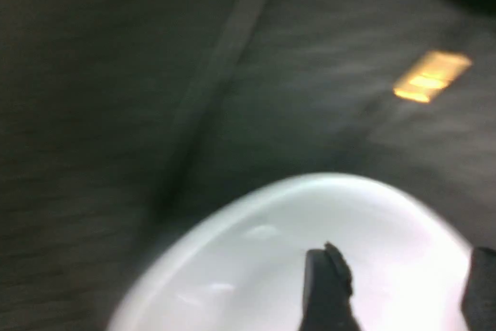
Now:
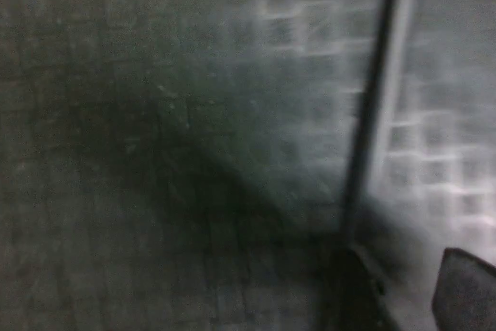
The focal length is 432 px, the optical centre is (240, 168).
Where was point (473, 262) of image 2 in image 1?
on the gripper
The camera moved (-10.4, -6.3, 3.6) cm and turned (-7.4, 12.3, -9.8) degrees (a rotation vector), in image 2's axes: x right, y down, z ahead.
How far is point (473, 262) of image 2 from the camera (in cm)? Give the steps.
Same point in image 1: it moves with the camera, so can't triangulate
Estimated depth ≈ 9.9 cm
